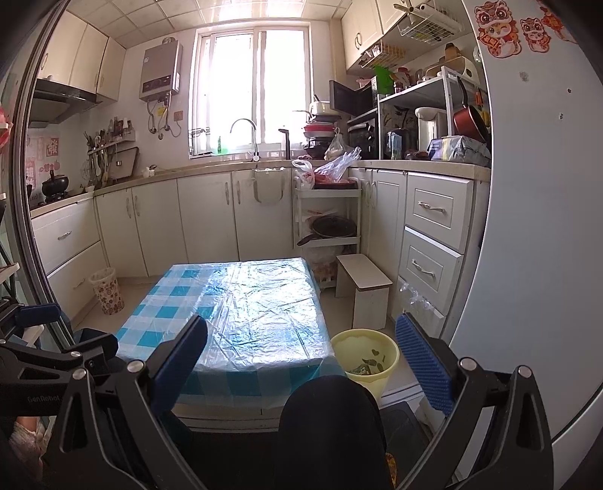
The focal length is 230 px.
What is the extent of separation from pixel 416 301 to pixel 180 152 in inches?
78.11

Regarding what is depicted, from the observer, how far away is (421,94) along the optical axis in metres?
0.874

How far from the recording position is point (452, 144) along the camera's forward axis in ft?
1.804

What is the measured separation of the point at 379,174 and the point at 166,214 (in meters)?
1.300

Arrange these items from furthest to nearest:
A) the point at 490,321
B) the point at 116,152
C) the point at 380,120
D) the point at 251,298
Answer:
the point at 116,152
the point at 380,120
the point at 251,298
the point at 490,321

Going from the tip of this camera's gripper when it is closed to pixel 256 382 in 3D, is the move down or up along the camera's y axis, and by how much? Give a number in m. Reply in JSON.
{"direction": "down", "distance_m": 0.187}

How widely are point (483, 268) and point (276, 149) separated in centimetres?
180.4

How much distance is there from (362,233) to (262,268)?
74.6 cm

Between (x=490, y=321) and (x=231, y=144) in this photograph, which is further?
(x=231, y=144)

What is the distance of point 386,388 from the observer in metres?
0.721

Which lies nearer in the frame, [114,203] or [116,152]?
[114,203]

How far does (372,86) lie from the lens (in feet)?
3.998

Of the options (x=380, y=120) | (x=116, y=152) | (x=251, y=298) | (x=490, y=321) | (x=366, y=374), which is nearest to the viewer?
(x=490, y=321)

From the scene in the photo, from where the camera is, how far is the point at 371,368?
693 mm

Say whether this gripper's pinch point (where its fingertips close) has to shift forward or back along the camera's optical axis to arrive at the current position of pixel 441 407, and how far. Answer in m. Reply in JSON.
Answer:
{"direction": "back", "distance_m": 0.069}

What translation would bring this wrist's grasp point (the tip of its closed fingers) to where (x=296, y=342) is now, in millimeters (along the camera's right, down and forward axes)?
(-11, 136, 294)

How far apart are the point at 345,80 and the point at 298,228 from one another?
141.6 centimetres

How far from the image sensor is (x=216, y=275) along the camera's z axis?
70.8 cm

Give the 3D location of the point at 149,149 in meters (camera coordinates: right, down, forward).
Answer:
(-1.340, -0.902, 1.561)

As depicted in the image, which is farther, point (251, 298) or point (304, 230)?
point (304, 230)

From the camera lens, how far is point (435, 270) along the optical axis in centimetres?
67.8

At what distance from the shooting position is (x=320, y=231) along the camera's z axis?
1.341 m

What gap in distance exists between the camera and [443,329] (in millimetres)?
657

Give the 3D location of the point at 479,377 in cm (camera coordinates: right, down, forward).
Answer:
(6.1, 4.3, 5.3)

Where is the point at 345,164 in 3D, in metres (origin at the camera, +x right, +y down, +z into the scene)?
(0.247, -0.498, 1.227)

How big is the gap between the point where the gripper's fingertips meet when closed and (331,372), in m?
0.297

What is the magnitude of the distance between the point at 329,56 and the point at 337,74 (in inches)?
9.43
